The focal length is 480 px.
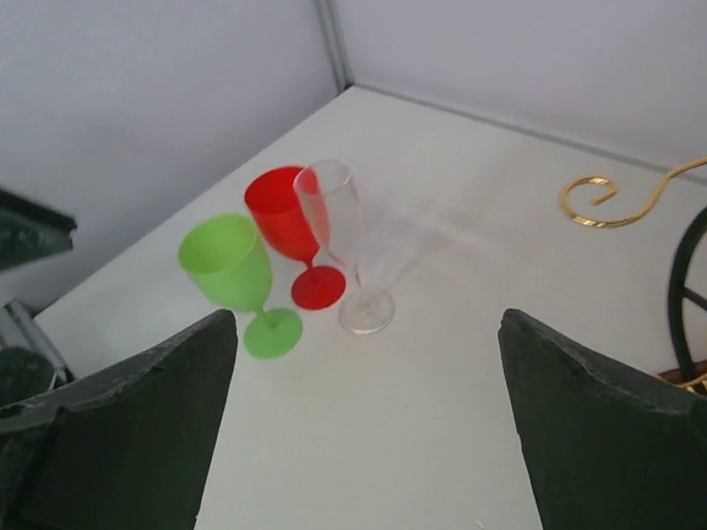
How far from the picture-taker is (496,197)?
67.4 centimetres

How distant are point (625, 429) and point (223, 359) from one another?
101 mm

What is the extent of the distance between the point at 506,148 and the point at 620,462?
728mm

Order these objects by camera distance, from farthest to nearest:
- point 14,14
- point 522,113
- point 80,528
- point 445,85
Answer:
point 445,85
point 522,113
point 14,14
point 80,528

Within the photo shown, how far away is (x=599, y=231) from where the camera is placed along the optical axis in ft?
1.949

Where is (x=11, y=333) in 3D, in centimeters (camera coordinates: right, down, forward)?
(-49.1, 9.8, 70.1)

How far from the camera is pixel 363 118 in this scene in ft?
2.911

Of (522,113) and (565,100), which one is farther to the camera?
(522,113)

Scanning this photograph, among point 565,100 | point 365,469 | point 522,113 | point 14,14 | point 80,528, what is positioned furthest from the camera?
point 522,113

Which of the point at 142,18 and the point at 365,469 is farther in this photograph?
the point at 142,18

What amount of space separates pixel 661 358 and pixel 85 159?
2.657 ft

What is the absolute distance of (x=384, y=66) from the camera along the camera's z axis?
93.1 cm

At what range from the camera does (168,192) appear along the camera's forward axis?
2.816ft

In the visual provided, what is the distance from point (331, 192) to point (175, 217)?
474 mm

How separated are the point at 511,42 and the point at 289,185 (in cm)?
42.6

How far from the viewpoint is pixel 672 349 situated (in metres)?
0.474

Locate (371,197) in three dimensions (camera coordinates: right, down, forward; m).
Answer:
(0.029, -0.103, 0.732)

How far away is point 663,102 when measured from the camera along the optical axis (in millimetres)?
613

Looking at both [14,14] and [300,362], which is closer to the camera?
[300,362]

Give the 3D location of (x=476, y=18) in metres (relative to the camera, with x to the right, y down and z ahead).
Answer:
(0.189, -0.379, 0.723)

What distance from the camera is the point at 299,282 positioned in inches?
25.39

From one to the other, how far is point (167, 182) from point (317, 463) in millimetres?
581

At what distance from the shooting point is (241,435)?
1.700 ft
